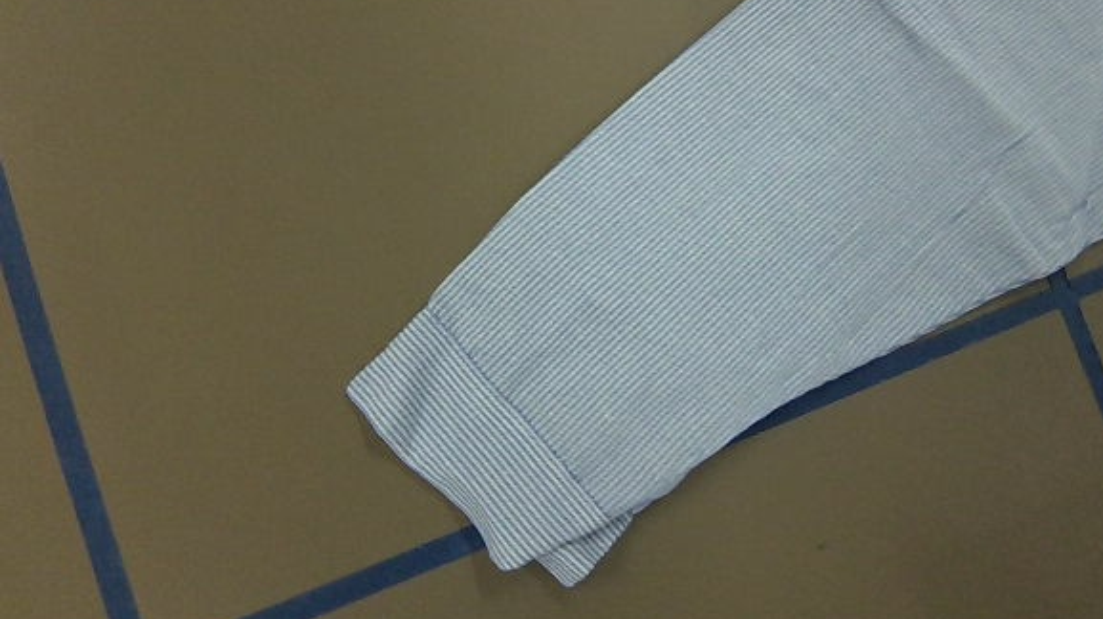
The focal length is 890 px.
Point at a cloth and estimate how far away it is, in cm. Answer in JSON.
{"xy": [975, 81], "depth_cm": 39.8}
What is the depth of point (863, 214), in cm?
38.0
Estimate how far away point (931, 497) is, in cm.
37.2
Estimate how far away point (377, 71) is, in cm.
36.1
